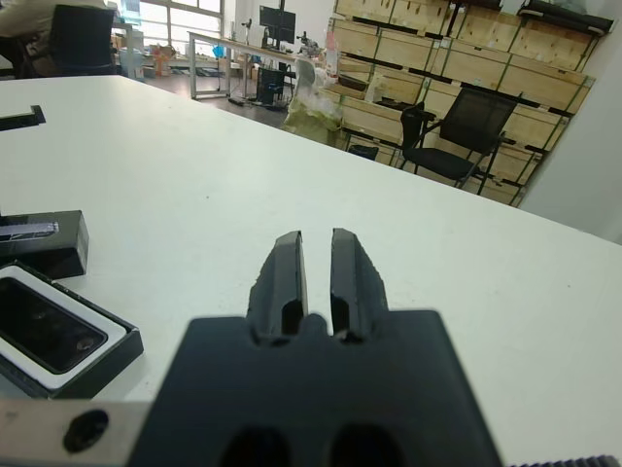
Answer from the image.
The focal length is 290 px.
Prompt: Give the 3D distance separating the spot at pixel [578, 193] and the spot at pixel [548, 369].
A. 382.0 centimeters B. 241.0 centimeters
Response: B.

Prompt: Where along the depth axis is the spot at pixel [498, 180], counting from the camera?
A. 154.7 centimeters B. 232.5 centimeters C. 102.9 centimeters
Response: B.

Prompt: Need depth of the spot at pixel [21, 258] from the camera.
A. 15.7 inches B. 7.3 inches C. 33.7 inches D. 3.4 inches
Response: B.

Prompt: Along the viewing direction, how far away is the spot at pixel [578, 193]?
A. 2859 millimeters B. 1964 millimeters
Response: B.

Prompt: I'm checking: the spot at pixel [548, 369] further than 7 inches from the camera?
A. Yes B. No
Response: A.

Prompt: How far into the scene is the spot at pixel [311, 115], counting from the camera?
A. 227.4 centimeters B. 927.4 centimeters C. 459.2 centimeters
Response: A.

